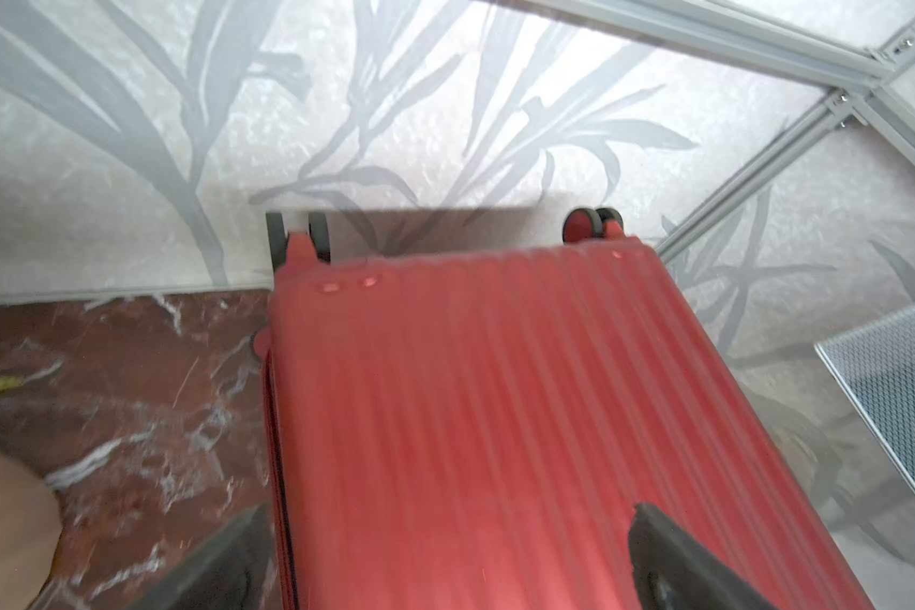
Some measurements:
Operator: how much do we shift the wrist sideways to center the fingers on the suitcase @ (531,474)
Robot: Right: 5.4 cm
Operator: The suitcase @ (531,474): still ahead of the fingertips after they advance 20 cm in the direction they face? True or false?
Robot: False
